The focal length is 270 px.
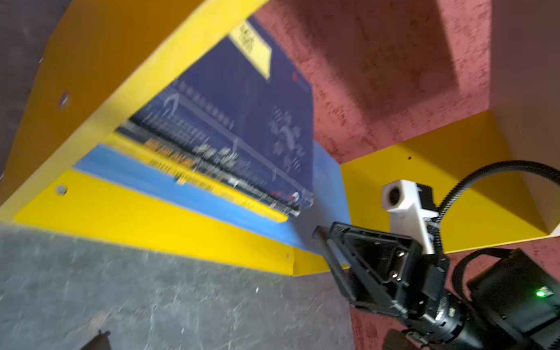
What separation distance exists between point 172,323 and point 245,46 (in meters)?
0.295

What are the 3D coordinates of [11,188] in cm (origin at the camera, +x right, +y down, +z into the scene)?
(-18.9, 0.9, 17.0)

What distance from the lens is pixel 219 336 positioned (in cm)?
36.3

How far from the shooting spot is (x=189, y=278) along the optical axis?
348 millimetres

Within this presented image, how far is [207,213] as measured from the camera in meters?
0.224

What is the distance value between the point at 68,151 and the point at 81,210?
15.3 cm

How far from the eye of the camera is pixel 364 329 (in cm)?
82.0

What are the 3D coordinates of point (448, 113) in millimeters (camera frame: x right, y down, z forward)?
(329, -112, 599)

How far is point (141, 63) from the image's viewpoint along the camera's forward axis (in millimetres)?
96

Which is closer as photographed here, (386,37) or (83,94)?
(83,94)

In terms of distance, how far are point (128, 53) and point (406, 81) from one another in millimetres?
514

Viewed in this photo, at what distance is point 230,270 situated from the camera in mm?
423

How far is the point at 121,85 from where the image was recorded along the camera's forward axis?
0.102 meters

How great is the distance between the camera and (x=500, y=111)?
0.447 metres

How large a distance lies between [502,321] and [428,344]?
6.6 centimetres

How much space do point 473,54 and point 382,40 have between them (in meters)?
0.154

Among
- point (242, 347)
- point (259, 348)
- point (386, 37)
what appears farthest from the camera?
point (386, 37)

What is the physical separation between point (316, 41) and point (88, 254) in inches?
16.27

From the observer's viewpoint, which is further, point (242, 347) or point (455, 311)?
point (242, 347)

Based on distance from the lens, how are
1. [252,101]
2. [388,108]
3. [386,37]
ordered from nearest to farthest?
[252,101]
[386,37]
[388,108]

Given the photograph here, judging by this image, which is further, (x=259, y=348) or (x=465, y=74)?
(x=465, y=74)

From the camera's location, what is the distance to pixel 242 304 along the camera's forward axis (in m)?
0.422

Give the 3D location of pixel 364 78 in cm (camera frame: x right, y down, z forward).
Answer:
(14.4, -15.6, 51.3)
